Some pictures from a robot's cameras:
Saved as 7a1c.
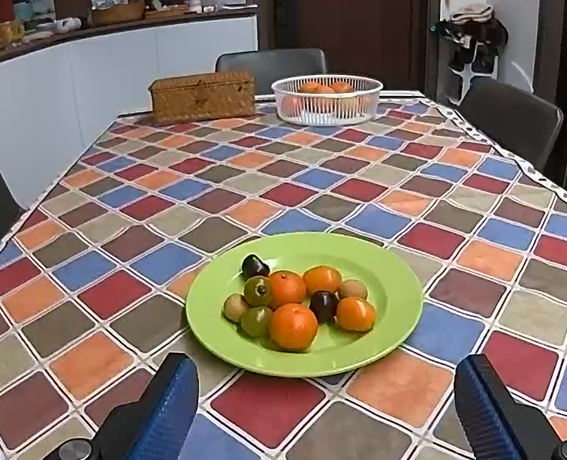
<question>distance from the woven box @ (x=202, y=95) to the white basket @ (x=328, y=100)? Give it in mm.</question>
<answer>309mm</answer>
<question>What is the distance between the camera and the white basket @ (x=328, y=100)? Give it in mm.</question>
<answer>962mm</answer>
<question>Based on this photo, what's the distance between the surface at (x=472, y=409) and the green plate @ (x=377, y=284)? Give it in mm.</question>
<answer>346mm</answer>
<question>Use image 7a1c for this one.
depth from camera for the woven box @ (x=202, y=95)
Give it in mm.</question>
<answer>1060mm</answer>
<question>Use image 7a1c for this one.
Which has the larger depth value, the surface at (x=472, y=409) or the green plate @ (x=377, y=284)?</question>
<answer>the green plate @ (x=377, y=284)</answer>
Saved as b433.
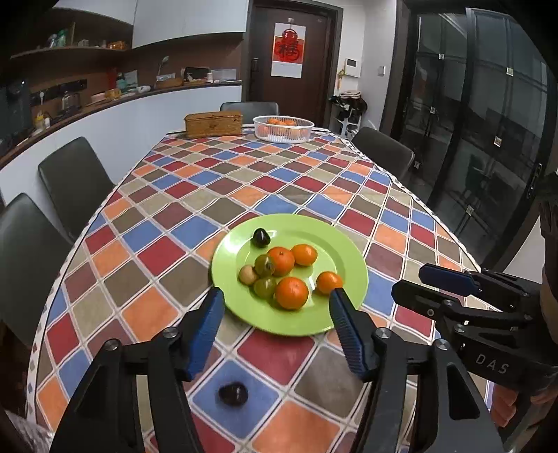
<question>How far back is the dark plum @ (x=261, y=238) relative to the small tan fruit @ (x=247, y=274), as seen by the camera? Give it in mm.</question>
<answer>57mm</answer>
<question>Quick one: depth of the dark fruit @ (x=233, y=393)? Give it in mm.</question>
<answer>157mm</answer>
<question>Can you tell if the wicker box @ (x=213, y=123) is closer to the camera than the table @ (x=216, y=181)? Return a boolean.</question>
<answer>false</answer>
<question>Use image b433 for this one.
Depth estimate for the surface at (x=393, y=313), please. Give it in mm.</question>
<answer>255mm</answer>
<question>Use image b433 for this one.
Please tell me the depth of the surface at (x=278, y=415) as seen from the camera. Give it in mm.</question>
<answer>158mm</answer>
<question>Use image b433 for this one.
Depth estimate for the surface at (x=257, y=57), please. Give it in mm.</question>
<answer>1634mm</answer>
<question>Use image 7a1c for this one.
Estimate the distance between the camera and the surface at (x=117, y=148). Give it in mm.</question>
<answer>935mm</answer>
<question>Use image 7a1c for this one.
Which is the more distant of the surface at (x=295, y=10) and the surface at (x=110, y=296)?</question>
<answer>the surface at (x=295, y=10)</answer>
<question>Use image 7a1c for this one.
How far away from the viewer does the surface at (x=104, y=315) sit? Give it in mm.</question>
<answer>440mm</answer>
